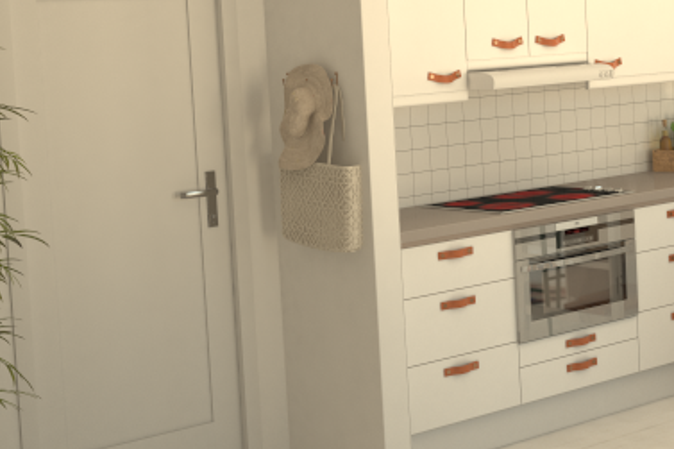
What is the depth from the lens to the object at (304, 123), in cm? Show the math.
Edges: (310, 63), (304, 169)
True size across the line of sight ≈ 39.0 cm
Size in pixels = √((310 − 304)² + (169 − 63)²) = 106 px
Focal length ≈ 1590 px
Depth = focal length × true size ÷ size in pixels = 1590 × 39.0 ÷ 106 = 585.0 cm
